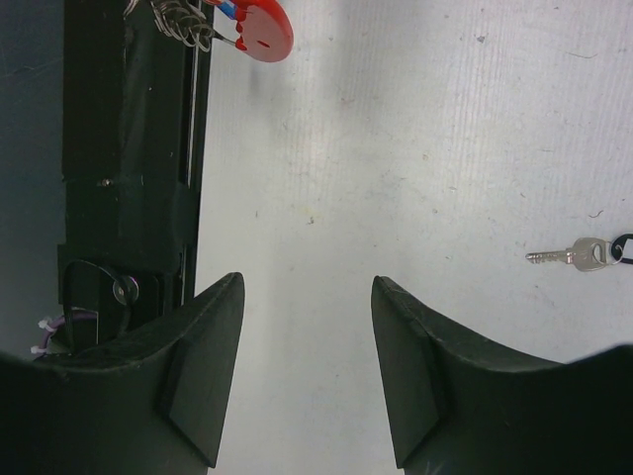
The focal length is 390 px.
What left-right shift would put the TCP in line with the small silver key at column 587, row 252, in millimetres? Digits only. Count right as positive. +206
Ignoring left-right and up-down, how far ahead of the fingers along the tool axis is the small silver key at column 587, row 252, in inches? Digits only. 3.7
